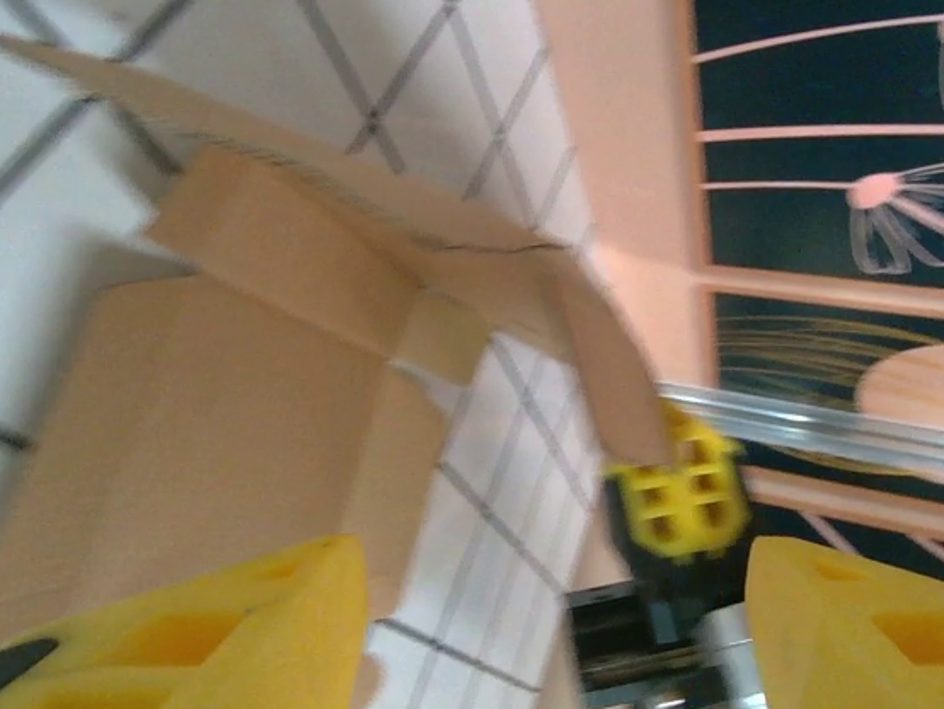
Input: Give the distance from the end effector fingertips to the box at (222, 418). Answer in centimetres. Leave out the unit.
Output: 22.4
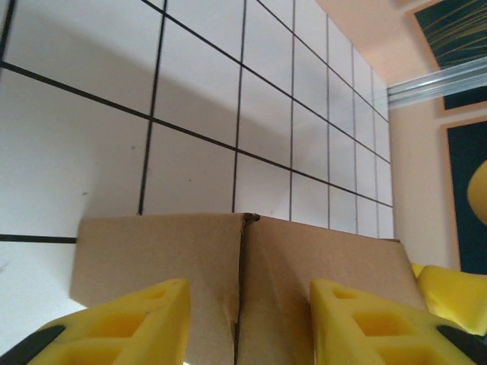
Input: Give the distance from the end effector fingertips to the paper box at (167, 258). Answer in centimetres. Leave out the unit.
Output: 4.9
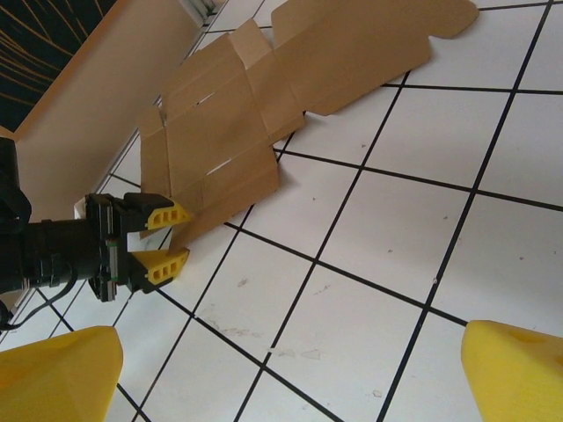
Input: Give the distance from the end effector fingertips to the paper box at (265, 98). Answer in centimetres. Leave out the unit.
Output: 40.2
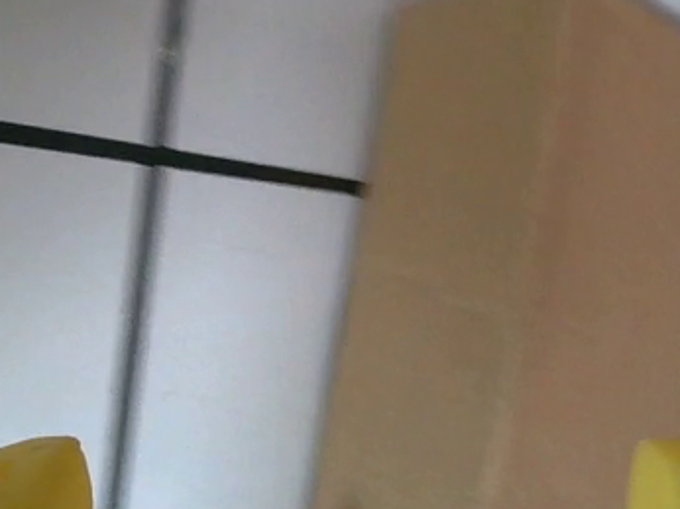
Input: Give the distance from the end effector fingertips to the box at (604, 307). Answer in centimetres. Leave out the unit.
Output: 8.7
